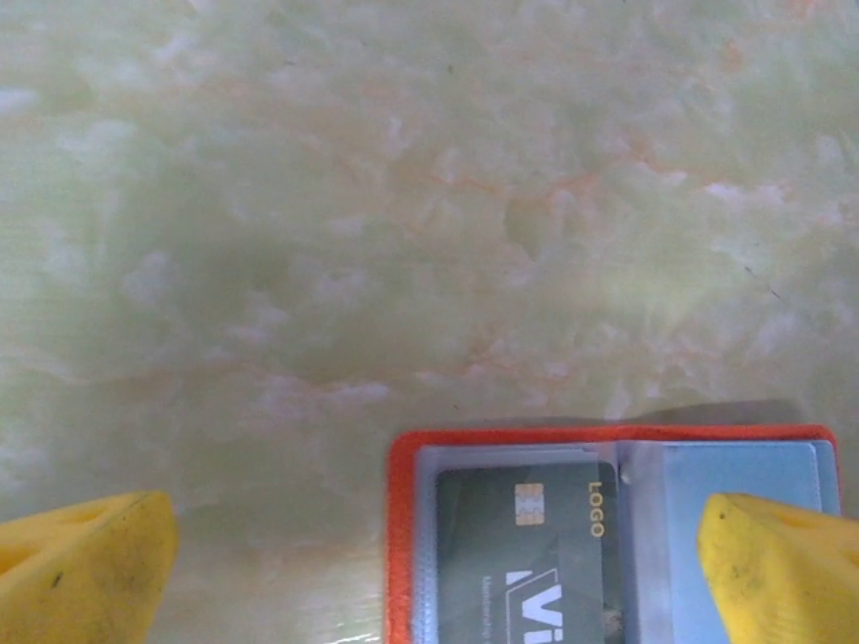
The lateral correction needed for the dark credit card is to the right.
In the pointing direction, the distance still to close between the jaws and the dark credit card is 0.03 metres.
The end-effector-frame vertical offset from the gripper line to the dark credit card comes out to 0.05 metres down.
